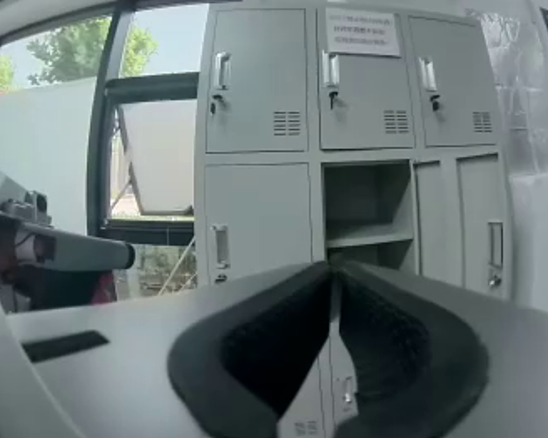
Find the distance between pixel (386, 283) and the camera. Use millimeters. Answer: 94
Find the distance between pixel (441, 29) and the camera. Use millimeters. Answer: 502
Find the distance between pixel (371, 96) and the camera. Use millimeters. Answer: 562
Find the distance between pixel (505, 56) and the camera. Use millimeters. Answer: 544
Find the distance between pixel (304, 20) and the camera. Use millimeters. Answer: 553
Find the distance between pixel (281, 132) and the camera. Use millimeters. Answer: 607
